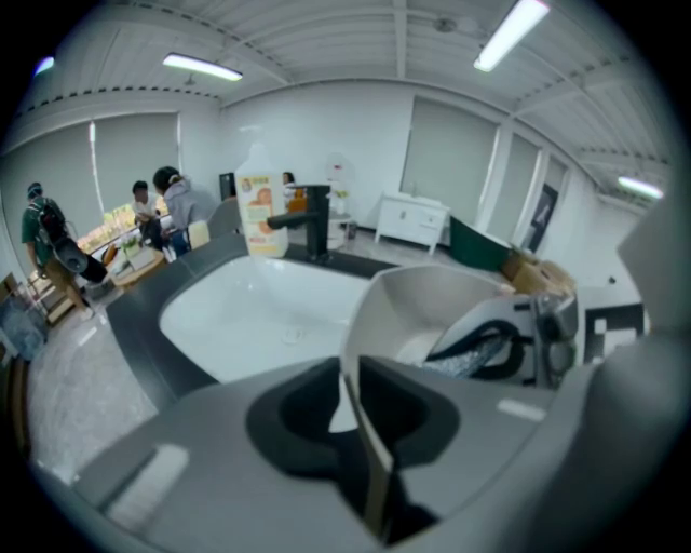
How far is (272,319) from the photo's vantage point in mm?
395

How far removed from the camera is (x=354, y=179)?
2522 millimetres

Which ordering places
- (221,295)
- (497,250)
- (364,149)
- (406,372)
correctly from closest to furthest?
(406,372) → (221,295) → (497,250) → (364,149)

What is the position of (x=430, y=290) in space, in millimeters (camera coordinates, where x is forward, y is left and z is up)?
(238, -131, -22)

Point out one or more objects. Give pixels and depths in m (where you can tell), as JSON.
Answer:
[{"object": "sink", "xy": [260, 313], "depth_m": 0.394}, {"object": "thin wall", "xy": [361, 432]}, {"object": "scrubber", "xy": [469, 352], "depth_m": 0.123}, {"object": "black faucet", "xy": [313, 221], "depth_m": 0.354}, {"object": "pan", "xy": [432, 292], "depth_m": 0.238}]

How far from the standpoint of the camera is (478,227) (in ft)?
7.774

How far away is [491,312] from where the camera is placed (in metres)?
0.116

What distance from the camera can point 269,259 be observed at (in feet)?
1.309

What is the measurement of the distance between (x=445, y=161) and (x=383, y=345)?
315.2 centimetres

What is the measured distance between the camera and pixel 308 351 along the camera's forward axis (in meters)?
0.351

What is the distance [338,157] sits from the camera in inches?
89.98

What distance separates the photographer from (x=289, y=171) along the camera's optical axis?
2.608 metres

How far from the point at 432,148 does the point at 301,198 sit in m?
2.374

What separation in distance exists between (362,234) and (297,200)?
125.8cm

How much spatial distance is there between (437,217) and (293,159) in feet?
8.709

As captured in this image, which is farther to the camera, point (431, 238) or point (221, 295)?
point (431, 238)

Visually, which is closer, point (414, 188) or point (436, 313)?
point (436, 313)

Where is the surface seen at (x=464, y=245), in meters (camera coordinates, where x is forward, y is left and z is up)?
(2.032, -1.709, 0.443)
